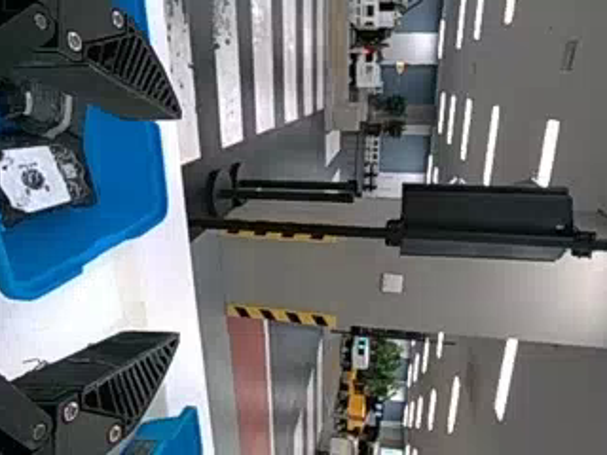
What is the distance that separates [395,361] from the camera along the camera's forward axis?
10.687 m

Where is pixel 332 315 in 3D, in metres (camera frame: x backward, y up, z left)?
(-2.818, -0.607, -0.206)

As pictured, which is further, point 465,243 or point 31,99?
point 465,243

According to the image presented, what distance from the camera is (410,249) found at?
1.867 m

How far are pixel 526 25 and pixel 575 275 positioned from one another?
13.252 feet

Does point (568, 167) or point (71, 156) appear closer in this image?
point (71, 156)

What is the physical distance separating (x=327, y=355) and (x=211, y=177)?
5928 millimetres

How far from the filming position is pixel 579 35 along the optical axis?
11.533 feet

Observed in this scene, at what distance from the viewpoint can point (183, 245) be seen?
73.3 centimetres

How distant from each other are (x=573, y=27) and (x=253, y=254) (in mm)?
3607

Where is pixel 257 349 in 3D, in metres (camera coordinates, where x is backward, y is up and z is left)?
(-3.735, -1.107, 0.414)

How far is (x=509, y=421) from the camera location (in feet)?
14.985

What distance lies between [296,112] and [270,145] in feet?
3.418

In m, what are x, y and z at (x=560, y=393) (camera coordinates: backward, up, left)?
(-3.384, -1.427, -2.204)

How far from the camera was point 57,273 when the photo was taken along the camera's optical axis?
0.370 meters

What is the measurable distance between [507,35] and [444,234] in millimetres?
5484

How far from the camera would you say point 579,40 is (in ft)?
11.503

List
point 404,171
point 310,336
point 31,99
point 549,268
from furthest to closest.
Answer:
point 404,171 > point 310,336 > point 549,268 > point 31,99

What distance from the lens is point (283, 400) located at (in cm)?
482.8

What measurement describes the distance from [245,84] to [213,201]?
1.007m

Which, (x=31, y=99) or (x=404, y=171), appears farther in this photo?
(x=404, y=171)

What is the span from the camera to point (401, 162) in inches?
495.37

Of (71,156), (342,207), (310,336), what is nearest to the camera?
(71,156)
